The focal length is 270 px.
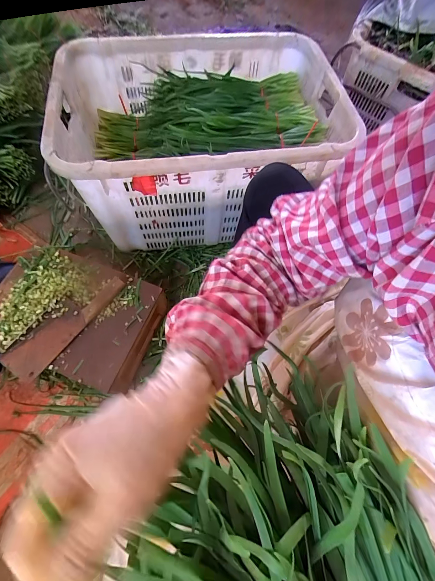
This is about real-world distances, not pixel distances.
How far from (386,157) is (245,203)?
0.310 meters

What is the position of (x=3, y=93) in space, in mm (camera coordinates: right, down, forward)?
(-608, -558, 756)

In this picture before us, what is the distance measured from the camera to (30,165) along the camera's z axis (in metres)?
0.850

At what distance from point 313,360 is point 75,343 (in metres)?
0.512

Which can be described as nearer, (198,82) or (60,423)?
(60,423)

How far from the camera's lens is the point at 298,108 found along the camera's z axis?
722mm

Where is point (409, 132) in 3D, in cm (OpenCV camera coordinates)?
(12.5, -10.3, 17.4)

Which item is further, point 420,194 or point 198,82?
point 198,82

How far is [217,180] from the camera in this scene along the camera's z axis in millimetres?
591

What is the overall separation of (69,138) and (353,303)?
667 mm

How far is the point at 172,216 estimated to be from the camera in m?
0.685

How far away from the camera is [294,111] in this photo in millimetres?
710

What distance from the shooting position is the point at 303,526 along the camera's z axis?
181 millimetres

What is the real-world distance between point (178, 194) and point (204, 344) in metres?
0.497

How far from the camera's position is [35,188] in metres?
0.888

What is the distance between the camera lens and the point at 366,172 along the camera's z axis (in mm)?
197

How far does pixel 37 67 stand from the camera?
2.625 ft

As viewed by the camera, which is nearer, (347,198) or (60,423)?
(347,198)

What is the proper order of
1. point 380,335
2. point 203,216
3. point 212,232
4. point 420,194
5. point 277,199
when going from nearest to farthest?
point 420,194
point 380,335
point 277,199
point 203,216
point 212,232

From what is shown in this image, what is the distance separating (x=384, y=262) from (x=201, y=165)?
436 millimetres

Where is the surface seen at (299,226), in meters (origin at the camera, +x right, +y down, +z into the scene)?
(0.073, -0.057, 0.238)

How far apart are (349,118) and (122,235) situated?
0.642 m

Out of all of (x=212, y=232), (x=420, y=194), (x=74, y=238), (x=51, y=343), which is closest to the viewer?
(x=420, y=194)
